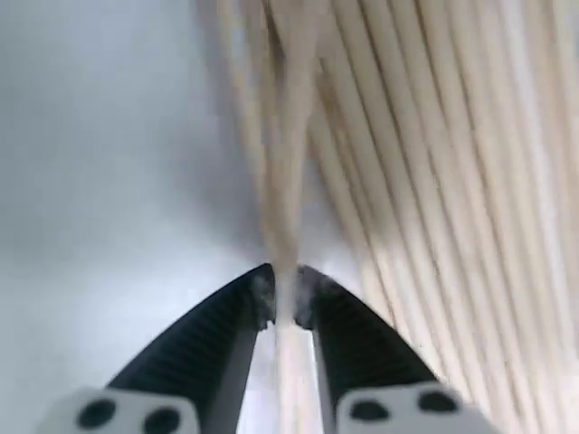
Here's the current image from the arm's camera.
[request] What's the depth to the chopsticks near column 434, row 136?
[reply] Around 11.4 centimeters.
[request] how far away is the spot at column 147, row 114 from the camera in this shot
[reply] Around 11.0 centimeters.
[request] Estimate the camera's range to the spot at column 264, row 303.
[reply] Around 11.8 centimeters.
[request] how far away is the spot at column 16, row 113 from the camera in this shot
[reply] Around 10.9 centimeters.
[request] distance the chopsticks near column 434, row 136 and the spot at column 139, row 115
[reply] Around 8.1 centimeters.
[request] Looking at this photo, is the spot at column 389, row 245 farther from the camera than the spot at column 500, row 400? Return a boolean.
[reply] False
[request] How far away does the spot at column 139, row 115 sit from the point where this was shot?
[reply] Around 11.0 centimeters.
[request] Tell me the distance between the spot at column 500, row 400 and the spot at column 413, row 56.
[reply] Around 12.6 centimeters.
